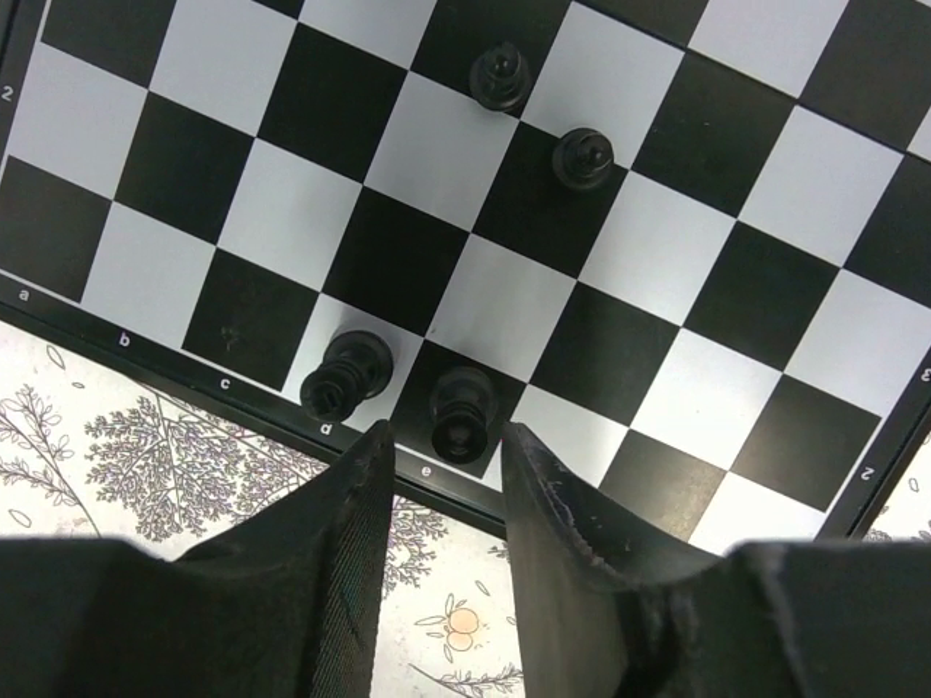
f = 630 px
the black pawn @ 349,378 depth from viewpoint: 15 centimeters
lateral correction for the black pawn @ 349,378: Left
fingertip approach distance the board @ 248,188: 6 centimeters
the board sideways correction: 6 centimeters to the left
